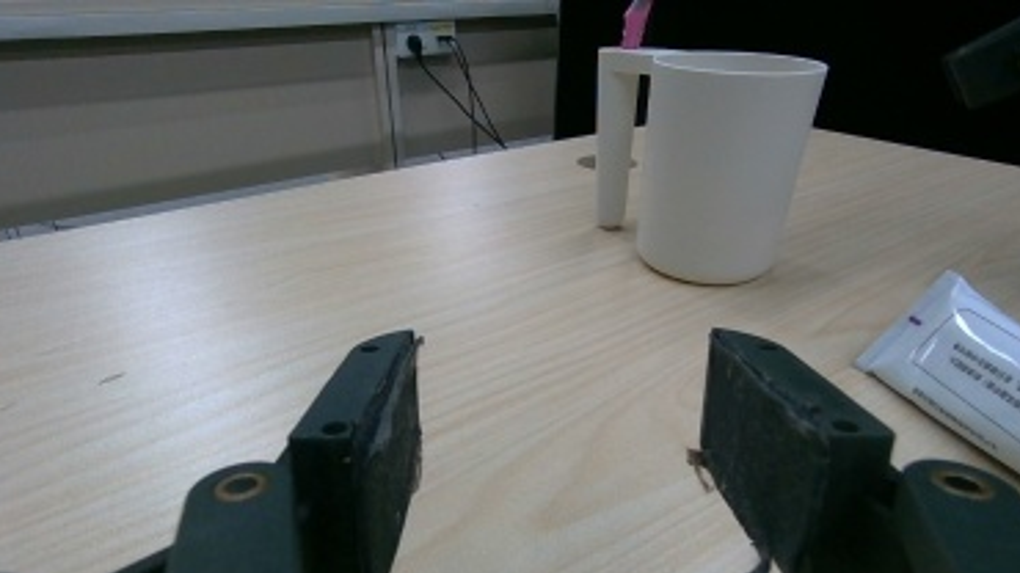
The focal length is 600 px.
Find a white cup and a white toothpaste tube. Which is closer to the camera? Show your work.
White cup: at (731, 100), depth ≈ 24.3 cm
White toothpaste tube: at (955, 356), depth ≈ 19.7 cm
Comparison: 19.7 < 24.3
Answer: white toothpaste tube
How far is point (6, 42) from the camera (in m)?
1.07
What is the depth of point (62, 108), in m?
1.15
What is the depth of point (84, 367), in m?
0.23
